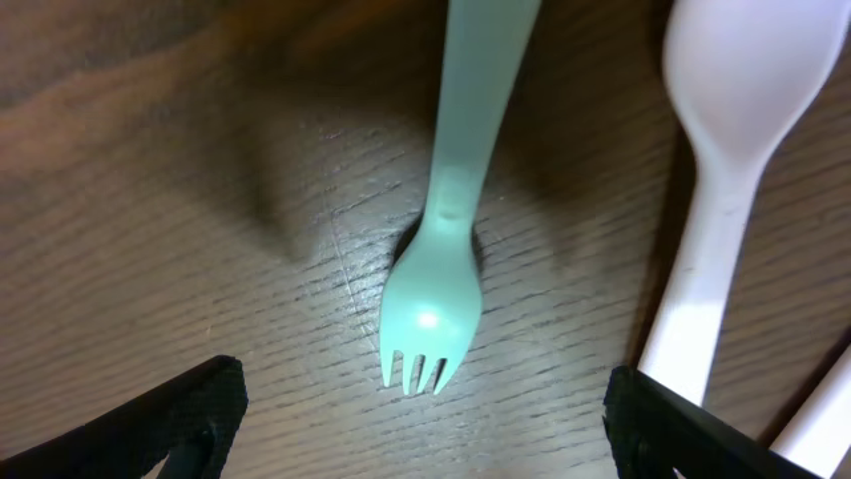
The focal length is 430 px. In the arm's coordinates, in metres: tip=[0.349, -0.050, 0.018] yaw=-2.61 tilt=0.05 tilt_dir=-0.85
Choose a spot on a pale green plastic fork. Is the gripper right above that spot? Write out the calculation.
Pale green plastic fork: at (439, 268)
Spot straight below the gripper: (422, 343)
Error right in the picture ≈ 0.004 m
Error up in the picture ≈ 0.021 m
Picture right, in the arm's axes = (cos(yaw), sin(yaw)) = (cos(-2.61), sin(-2.61)) = (-0.862, -0.507)
Picture up, in the arm's axes = (-sin(yaw), cos(yaw)) = (0.507, -0.862)
Move = error right × picture right + error up × picture up = 0.004 × (-0.862, -0.507) + 0.021 × (0.507, -0.862) = (0.007, -0.020) m
Goal = tip + move = (0.349, -0.050) + (0.007, -0.020) = (0.356, -0.070) m
Length of the move = √(0.007² + (-0.020)²) = 0.021 m
Lined up (within 0.02 m)? 0.021 ≥ 0.02, so no
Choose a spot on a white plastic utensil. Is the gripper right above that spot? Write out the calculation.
White plastic utensil: at (731, 160)
Spot straight below the gripper: (422, 343)
Error right in the picture ≈ 0.069 m
Error up in the picture ≈ 0.049 m
Picture right, in the arm's axes = (cos(yaw), sin(yaw)) = (cos(-2.61), sin(-2.61)) = (-0.862, -0.507)
Picture up, in the arm's axes = (-sin(yaw), cos(yaw)) = (0.507, -0.862)
Move = error right × picture right + error up × picture up = 0.069 × (-0.862, -0.507) + 0.049 × (0.507, -0.862) = (-0.035, -0.077) m
Goal = tip + move = (0.349, -0.050) + (-0.035, -0.077) = (0.314, -0.127) m
Length of the move = √((-0.035)² + (-0.077)²) = 0.085 m
Lined up (within 0.02 m)? 0.085 ≥ 0.02, so no
